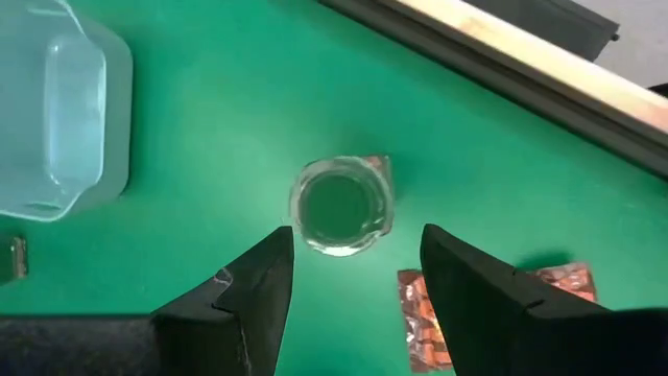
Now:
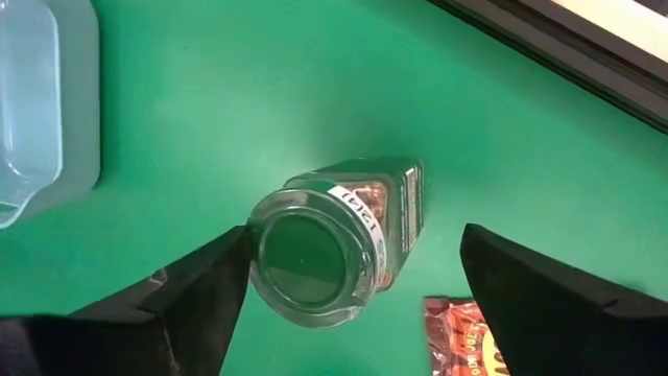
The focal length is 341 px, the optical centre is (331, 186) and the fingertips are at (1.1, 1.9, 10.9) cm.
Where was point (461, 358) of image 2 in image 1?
[429, 321]
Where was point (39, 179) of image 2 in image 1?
[81, 183]
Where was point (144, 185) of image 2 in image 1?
[164, 192]
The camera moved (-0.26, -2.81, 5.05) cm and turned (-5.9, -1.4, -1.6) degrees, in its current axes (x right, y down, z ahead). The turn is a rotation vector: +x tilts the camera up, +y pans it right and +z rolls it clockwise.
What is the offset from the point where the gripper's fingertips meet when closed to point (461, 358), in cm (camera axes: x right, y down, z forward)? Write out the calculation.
In image 1: (429, 321)
Lens distortion: small
Corrected for the turn = (429, 321) rotated by (5.9, 1.4, 1.6) degrees = (431, 285)
Shift in y = 285 - 358 = -73 px
Pixels from centre = 285 - 186 = 99 px
Depth = (focal length × move down - pixels from centre × move ahead) / shift = (341 × (-2.81) - 99 × 5.05) / (-73) = (-958.21 - 499.95) / (-73) = -1458.16 / (-73) = 20.0 cm
Right of the camera = (x - centre x) × depth / focal length = (461 - 331) × 20.0 / 341 = 7.6 cm
Down from the camera = (y - centre y) × depth / focal length = (358 - 186) × 20.0 / 341 = 10.1 cm
From the fingertips = (right, down, depth) - fingertips = (7.6, 10.1, 20.0) - (1.1, 1.9, 10.9) = (6.5, 8.2, 9.1) cm
Between the fingers? no
